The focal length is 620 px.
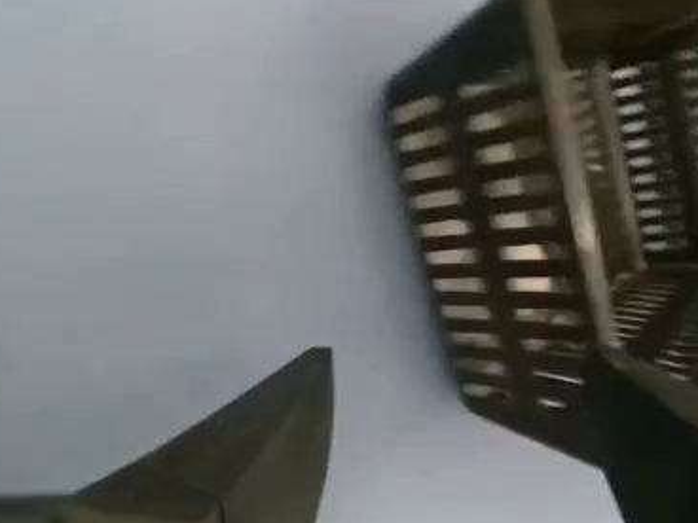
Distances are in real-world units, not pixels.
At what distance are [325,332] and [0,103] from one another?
0.241ft

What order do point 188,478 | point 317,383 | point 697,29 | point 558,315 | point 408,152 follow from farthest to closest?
point 697,29
point 408,152
point 558,315
point 317,383
point 188,478

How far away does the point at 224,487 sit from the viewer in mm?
60

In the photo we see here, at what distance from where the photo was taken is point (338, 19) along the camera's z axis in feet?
0.492

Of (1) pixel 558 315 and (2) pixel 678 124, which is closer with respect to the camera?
(1) pixel 558 315

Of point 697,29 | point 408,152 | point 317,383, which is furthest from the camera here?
point 697,29

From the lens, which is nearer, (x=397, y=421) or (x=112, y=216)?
(x=112, y=216)

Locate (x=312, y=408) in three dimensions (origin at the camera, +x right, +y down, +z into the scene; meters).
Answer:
(-0.005, 0.021, 0.088)

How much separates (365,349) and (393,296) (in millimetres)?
16

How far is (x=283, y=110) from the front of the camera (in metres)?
0.135

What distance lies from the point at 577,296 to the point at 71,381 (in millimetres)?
99

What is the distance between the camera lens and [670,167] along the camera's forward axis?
0.216m

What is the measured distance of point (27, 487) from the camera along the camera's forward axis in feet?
0.310

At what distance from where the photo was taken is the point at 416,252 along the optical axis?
0.158 m

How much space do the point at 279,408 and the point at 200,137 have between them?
63 mm

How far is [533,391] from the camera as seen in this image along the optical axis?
0.474ft

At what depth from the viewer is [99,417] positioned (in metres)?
0.103

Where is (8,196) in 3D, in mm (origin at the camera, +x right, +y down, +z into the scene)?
(-52, -10, 97)

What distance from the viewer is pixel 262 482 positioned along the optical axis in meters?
0.068

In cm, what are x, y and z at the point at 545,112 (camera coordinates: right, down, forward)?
(4.1, -3.1, 12.6)

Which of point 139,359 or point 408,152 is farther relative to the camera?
point 408,152

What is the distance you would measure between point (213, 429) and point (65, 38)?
7.3 centimetres

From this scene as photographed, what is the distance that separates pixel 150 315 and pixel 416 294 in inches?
2.74
